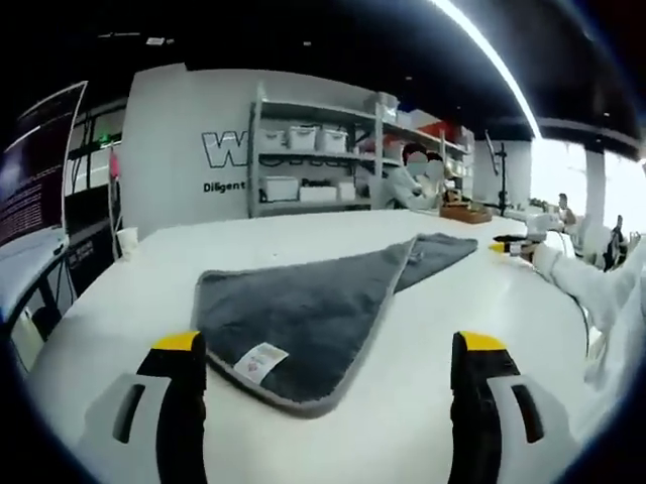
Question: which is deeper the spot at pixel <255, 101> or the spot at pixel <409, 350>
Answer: The spot at pixel <255, 101>

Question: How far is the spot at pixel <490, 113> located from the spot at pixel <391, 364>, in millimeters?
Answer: 5517 millimeters

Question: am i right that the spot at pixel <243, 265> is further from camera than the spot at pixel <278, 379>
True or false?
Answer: True

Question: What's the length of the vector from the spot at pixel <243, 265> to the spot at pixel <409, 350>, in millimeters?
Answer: 356 millimeters

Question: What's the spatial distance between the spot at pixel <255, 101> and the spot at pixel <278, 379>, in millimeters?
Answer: 2978 millimeters

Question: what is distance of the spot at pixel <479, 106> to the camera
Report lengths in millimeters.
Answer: 2924 millimeters

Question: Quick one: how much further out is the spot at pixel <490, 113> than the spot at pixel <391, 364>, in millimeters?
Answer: 2908 millimeters

